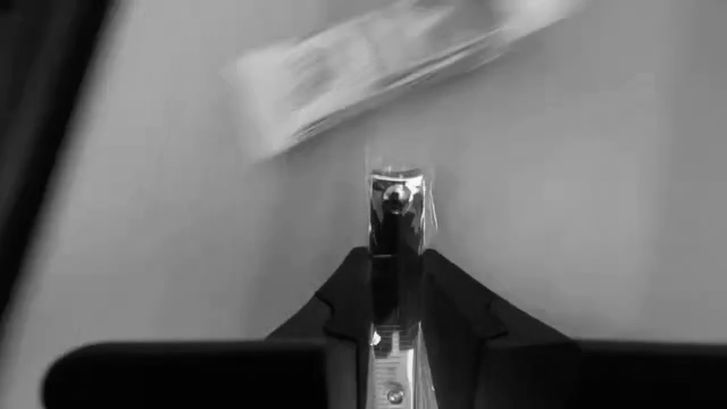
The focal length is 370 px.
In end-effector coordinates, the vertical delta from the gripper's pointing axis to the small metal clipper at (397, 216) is 0.02 m up.
